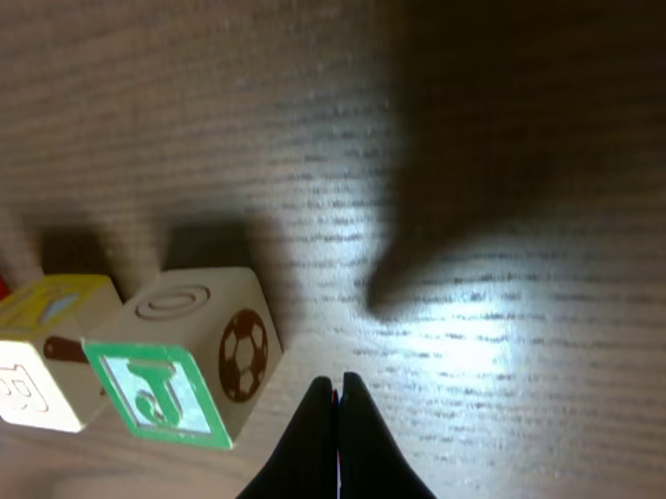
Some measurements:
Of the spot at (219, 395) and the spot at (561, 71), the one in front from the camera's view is the spot at (561, 71).
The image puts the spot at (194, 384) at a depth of 9.0 centimetres.
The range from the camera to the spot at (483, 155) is 8.0 centimetres.
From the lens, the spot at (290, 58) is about 8.2 centimetres away.
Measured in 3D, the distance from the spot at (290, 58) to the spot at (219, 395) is 6.8 centimetres.
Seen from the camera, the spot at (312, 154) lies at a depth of 9.0 centimetres.
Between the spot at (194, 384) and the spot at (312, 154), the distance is 5.2 centimetres.
